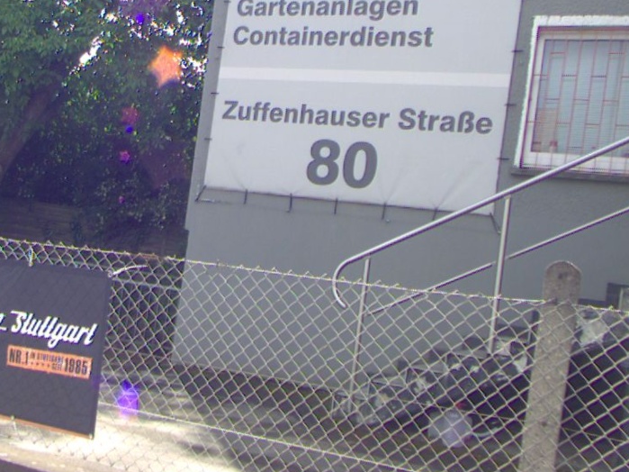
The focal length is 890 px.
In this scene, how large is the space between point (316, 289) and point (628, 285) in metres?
2.78

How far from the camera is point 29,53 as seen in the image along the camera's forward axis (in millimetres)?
13773

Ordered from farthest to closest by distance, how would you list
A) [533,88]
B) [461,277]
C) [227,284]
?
[227,284], [533,88], [461,277]

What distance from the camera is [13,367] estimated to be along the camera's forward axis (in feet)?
14.1

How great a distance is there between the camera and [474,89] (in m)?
9.12

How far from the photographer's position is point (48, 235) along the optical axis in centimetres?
1666

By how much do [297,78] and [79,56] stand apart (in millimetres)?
6885

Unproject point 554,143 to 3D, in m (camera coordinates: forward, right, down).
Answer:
(9.04, 2.15, -0.82)

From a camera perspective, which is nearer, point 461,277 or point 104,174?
point 461,277

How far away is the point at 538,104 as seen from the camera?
29.5ft

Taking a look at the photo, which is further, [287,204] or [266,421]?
[287,204]

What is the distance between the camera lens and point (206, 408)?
24.3 feet

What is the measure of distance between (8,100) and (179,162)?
3.88 m

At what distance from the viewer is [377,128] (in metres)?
9.35

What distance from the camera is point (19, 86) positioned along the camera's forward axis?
45.0ft

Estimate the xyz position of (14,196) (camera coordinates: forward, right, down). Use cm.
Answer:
(1701, -595, -76)

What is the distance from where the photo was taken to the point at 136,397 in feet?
24.3

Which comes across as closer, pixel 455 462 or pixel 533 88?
pixel 455 462

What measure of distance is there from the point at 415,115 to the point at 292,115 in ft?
4.14

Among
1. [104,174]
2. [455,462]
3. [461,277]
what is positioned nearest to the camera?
[455,462]

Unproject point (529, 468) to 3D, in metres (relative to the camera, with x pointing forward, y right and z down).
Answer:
(6.92, 1.49, 1.63)

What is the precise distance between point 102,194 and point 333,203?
26.5ft

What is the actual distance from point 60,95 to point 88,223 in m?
2.48
